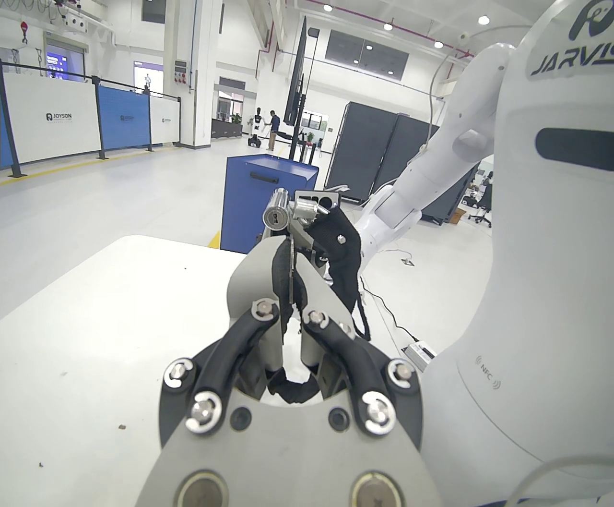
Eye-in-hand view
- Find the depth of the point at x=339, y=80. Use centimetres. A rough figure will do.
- 565 cm
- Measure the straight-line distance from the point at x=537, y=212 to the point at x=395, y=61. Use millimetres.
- 7484 mm
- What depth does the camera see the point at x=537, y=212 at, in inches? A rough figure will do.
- 7 in
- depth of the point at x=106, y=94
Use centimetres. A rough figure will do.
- 324 cm
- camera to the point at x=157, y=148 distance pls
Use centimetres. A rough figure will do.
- 483 cm
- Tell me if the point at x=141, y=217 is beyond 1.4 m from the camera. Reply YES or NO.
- YES
